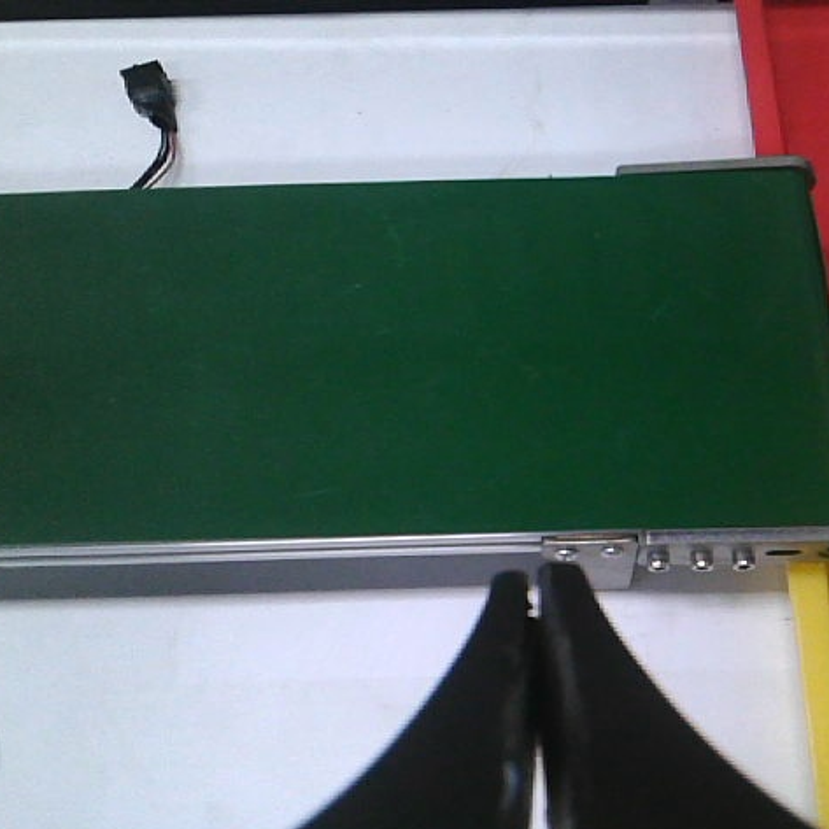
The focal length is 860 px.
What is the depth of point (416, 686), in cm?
33.4
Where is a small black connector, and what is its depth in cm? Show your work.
Location: (149, 92)
Opposite edges: (142, 63), (160, 129)
Size in pixels = sqrt((160 - 142)^2 + (129 - 63)^2) = 68 px
Real size: about 3.8 cm
Depth = focal length * real size / size in pixels = 860 * 3.8 / 68 = 48.1 cm
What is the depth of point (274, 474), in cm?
30.1
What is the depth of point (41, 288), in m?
0.335
